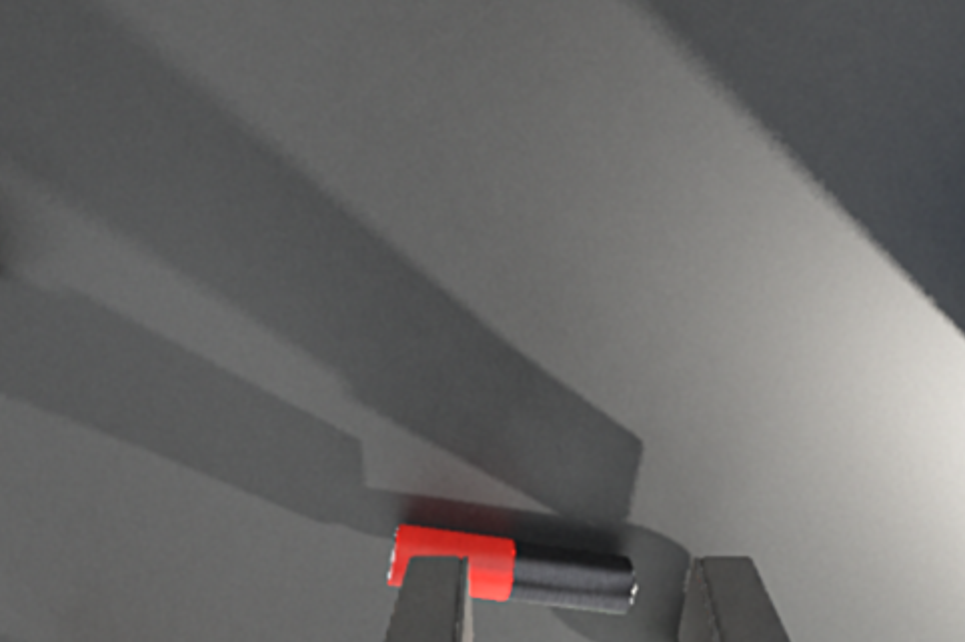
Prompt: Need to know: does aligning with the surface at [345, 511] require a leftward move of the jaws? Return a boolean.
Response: True

